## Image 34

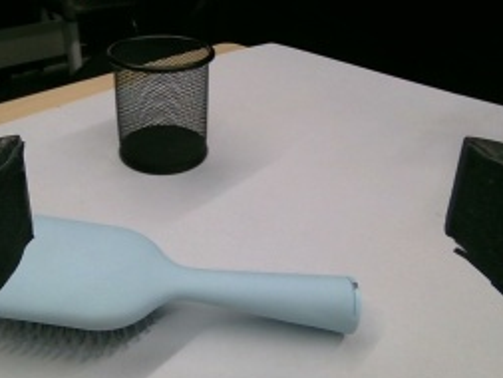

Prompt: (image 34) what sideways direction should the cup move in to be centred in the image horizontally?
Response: right

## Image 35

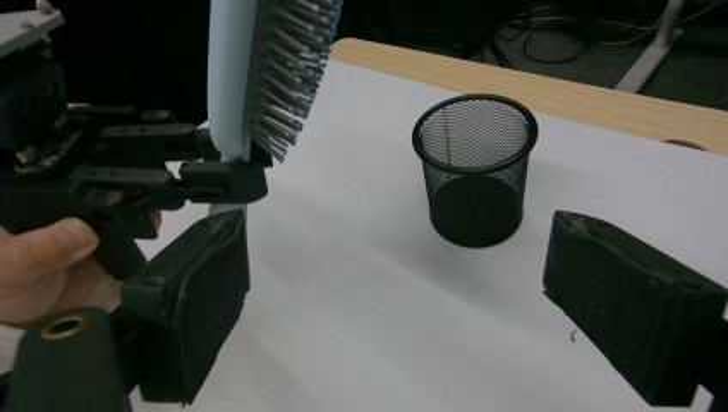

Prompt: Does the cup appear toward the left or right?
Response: right

